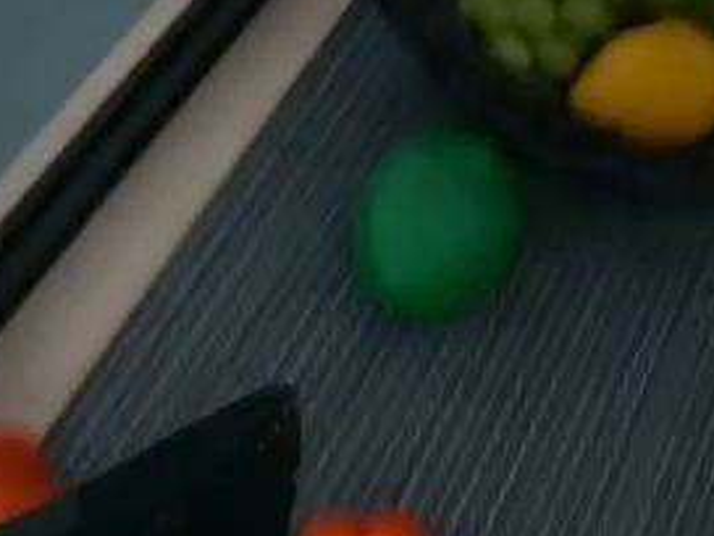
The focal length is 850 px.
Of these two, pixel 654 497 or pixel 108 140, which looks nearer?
pixel 654 497

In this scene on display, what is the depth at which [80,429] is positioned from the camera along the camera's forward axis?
34.4 cm

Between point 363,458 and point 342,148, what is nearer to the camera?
point 363,458

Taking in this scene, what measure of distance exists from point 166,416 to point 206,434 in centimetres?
26.5

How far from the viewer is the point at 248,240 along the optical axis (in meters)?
0.375

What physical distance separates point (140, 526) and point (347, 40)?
365mm

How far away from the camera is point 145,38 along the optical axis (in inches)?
15.43

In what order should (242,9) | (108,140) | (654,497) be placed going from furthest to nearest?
(242,9) → (108,140) → (654,497)

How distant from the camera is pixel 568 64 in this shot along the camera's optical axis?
1.188 ft

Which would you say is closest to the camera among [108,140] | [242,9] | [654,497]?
[654,497]

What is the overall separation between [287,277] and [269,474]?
27.6cm

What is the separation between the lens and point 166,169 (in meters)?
0.384

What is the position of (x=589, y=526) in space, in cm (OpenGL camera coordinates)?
(9.6, -10.7, -33.9)

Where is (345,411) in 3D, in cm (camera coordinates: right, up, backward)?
(-0.4, -5.8, -35.1)

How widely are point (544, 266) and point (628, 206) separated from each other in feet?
0.177

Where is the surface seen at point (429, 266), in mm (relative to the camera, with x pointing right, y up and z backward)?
(28, 0, -323)

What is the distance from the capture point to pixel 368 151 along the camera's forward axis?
393mm

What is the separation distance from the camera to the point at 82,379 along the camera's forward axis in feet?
1.151

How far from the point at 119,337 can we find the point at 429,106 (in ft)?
0.561

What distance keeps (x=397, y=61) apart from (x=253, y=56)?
6.7 centimetres

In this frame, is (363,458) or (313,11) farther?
(313,11)

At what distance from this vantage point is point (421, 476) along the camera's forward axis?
34.3cm

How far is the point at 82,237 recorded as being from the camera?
371mm
